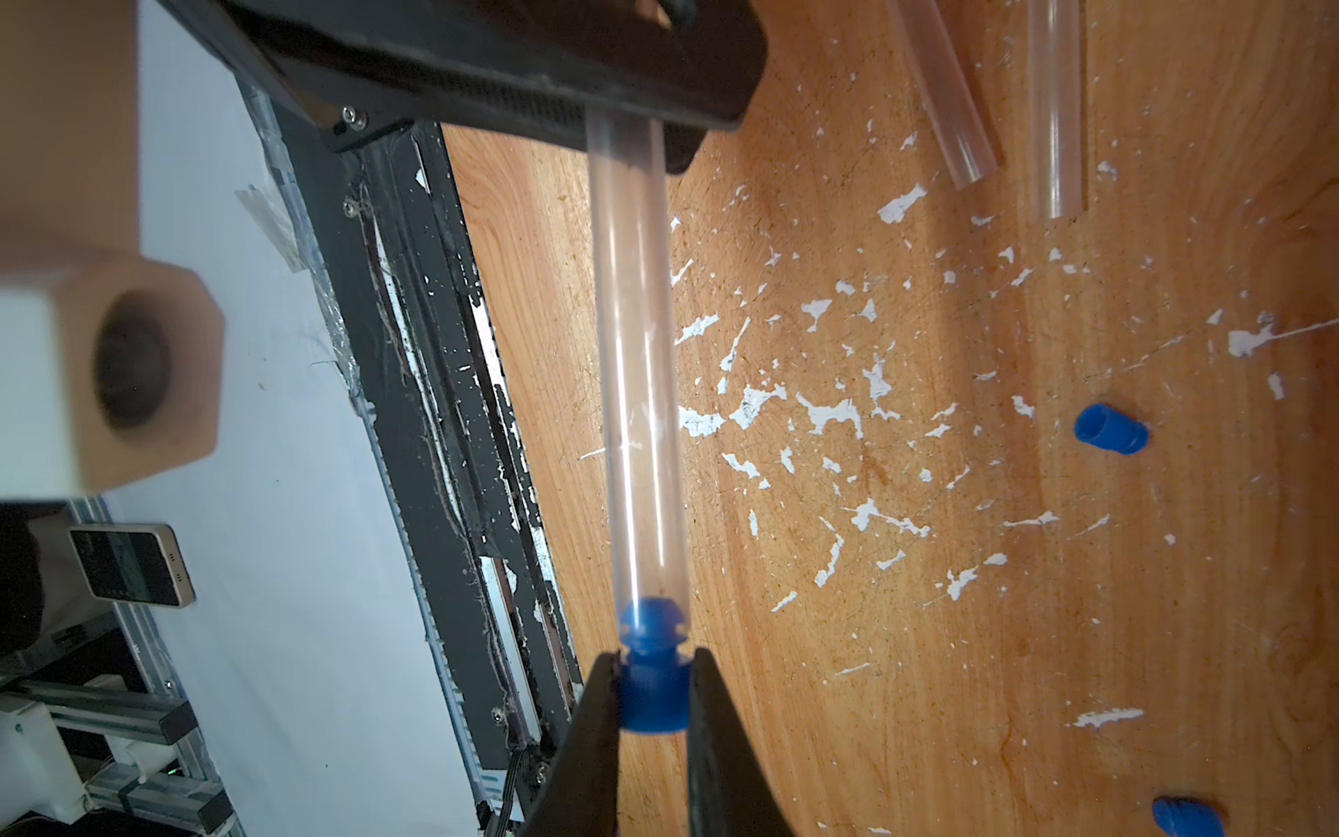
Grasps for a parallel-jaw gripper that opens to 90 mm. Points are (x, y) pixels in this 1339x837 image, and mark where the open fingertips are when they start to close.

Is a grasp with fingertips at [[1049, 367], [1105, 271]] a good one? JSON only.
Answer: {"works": false, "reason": "misses"}

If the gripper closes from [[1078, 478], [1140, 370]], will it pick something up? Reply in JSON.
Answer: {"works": true}

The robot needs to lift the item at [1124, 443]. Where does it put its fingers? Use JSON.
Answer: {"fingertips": [[1083, 467], [1136, 385]]}

